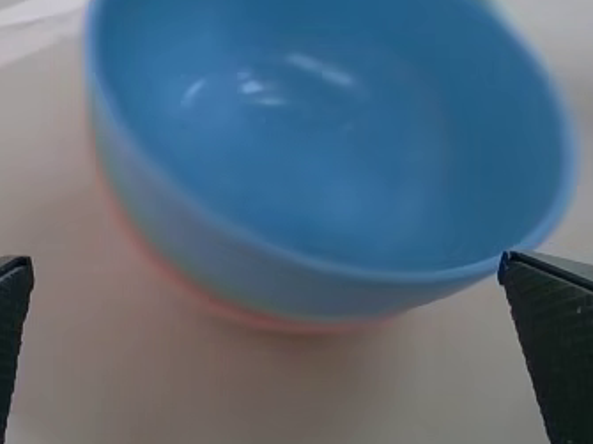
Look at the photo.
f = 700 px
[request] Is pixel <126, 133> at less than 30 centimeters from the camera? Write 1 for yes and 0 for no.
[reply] 1
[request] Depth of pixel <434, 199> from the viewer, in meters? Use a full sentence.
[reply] Pixel <434, 199> sits 0.238 meters from the camera.
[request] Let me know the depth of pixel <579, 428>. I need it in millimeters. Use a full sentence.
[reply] In camera coordinates, pixel <579, 428> has a depth of 88 millimeters.
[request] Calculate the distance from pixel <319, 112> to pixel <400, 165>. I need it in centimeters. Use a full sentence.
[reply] The distance from pixel <319, 112> to pixel <400, 165> is 3.7 centimeters.
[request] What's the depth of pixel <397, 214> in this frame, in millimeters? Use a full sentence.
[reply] Looking through the camera, pixel <397, 214> is about 241 millimeters away.
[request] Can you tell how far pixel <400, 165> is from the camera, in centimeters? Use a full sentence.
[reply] Looking through the camera, pixel <400, 165> is about 25.1 centimeters away.
